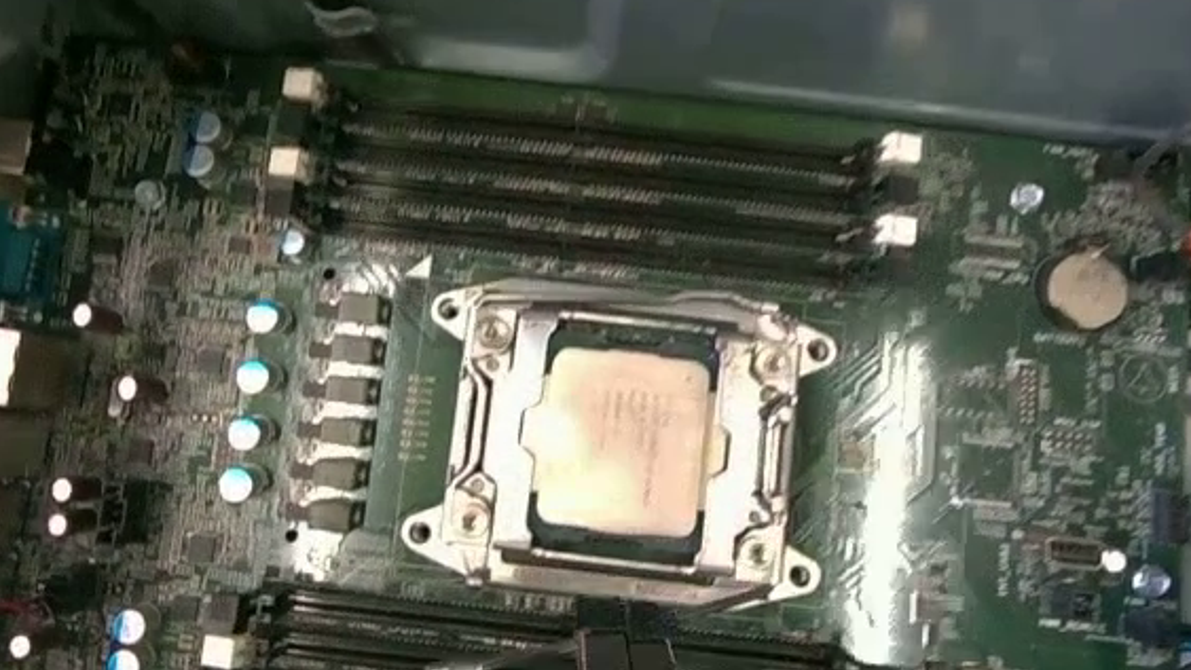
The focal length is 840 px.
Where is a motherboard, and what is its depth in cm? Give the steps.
Position in the image: (451, 360)
Endpoints: (45, 426), (1181, 426)
Size in pixels = 1181 - 45 = 1136 px
Actual size ≈ 29.4 cm
Distance from the camera = focal length * actual size / size in pixels = 840 * 29.4 / 1136 = 21.7 cm
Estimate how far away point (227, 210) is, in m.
0.221
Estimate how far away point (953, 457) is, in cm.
21.4
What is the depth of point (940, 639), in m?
0.208
